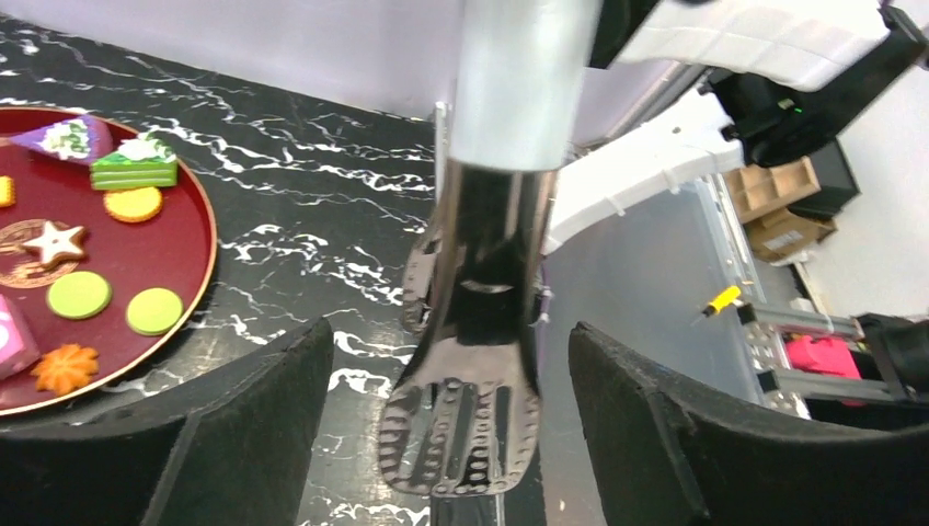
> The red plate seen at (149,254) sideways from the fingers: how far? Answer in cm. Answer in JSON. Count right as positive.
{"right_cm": -30.0}
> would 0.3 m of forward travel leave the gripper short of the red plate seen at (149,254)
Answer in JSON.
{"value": false}
